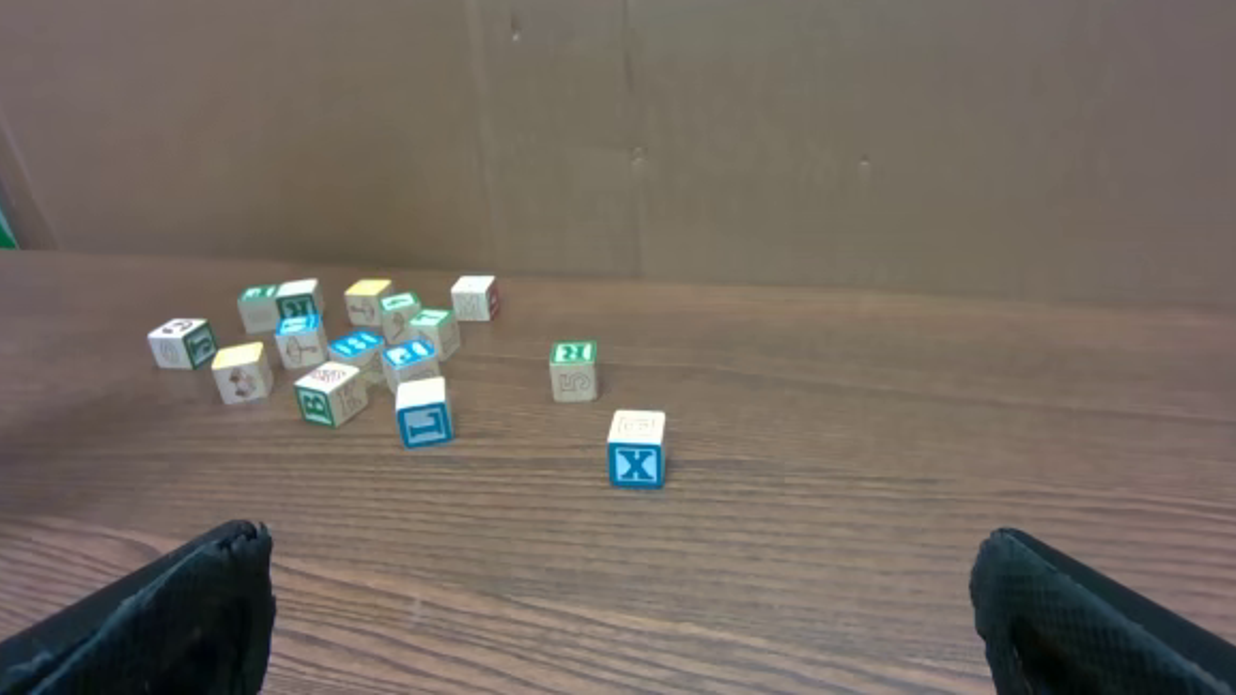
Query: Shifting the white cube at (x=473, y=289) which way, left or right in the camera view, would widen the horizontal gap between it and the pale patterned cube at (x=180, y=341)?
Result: right
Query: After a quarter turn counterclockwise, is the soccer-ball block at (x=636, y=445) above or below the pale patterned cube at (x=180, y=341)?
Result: above
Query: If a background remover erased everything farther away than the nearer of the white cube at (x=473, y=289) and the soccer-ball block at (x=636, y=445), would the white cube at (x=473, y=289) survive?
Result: no
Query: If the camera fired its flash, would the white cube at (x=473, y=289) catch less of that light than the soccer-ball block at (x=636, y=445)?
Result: yes
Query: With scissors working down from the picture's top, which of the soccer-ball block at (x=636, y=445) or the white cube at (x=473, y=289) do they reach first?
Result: the white cube
